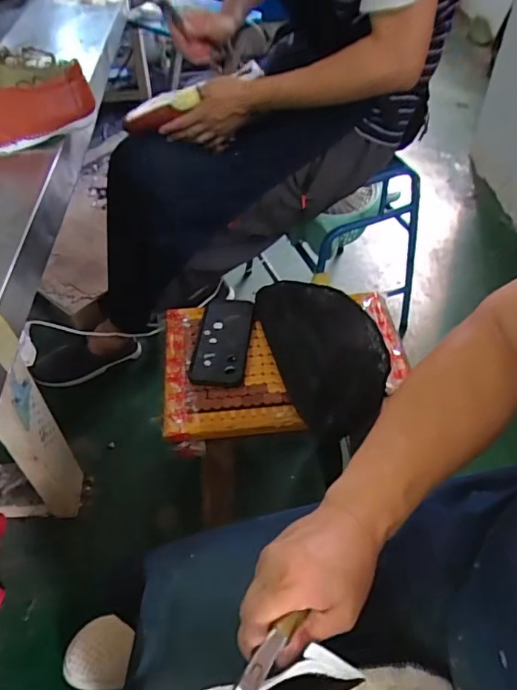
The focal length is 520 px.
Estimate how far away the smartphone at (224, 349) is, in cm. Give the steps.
Edge pixels: (227, 299), (213, 386)
Actual span across the line of sight ≈ 13.3 cm
Span in the image = √((227 − 213)² + (386 − 299)²) = 88 px
Depth = focal length × actual span ÷ span in the image = 520 × 13.3 ÷ 88 = 78.6 cm
